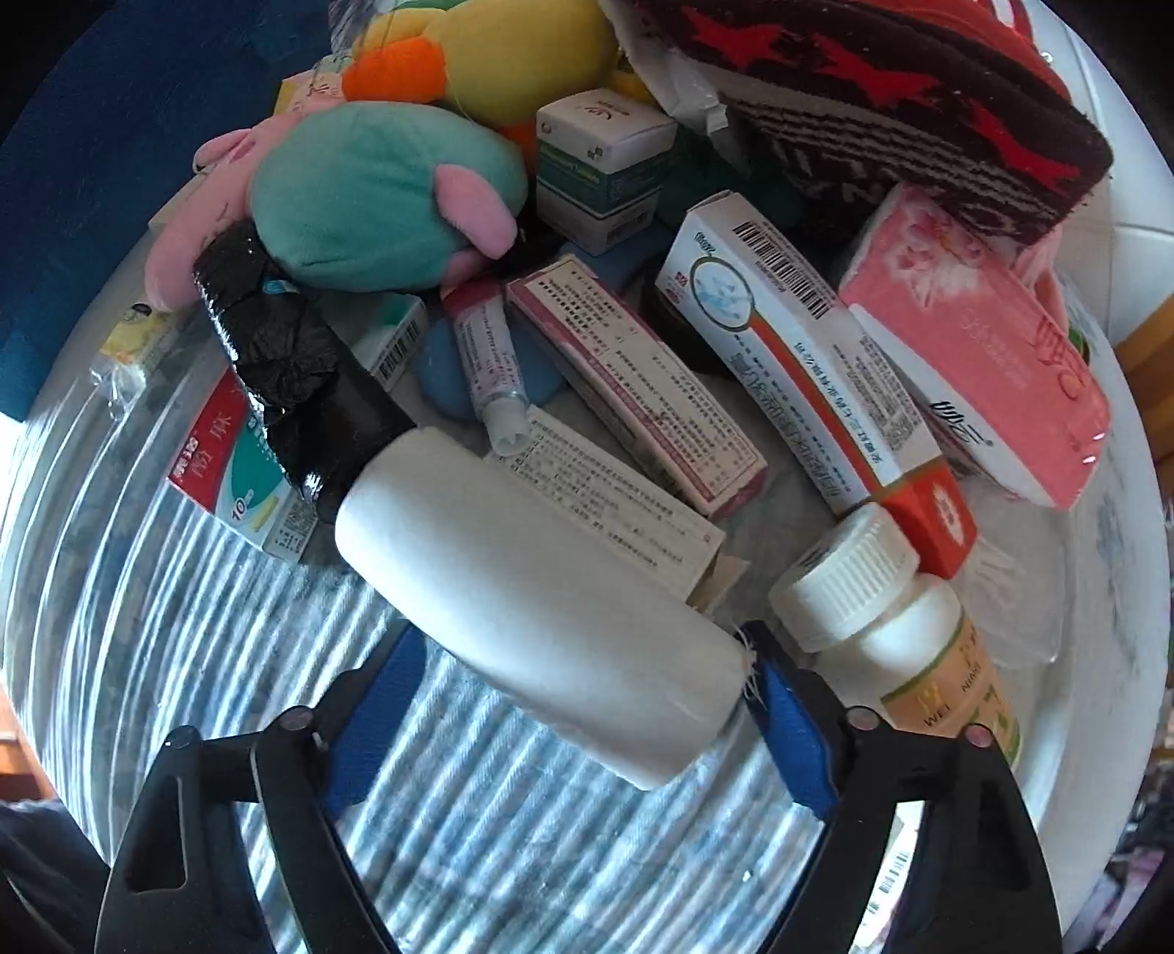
From where the picture was taken, the black bag roll at pixel <323, 412> is about 0.102m away.
In camera coordinates, the plain white roll at pixel <585, 641> has a depth of 0.086m.
The camera depth at the white bottle at pixel <899, 647> is 0.087m.
The real width of the plain white roll at pixel <585, 641> is roughly 0.039m.
